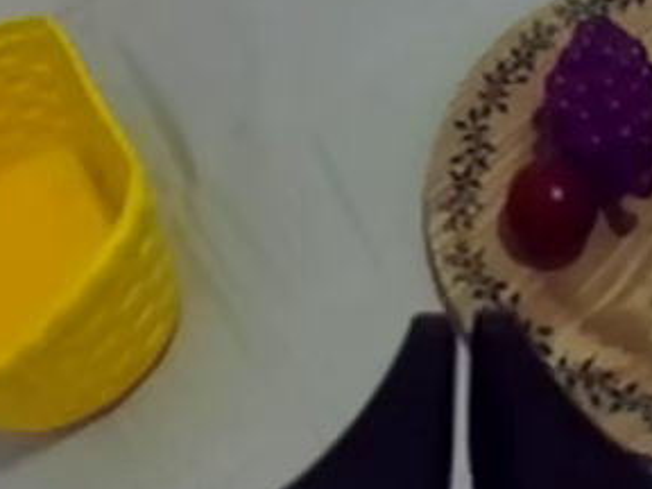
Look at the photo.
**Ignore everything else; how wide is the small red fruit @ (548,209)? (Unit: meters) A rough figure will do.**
Looks like 0.05 m.

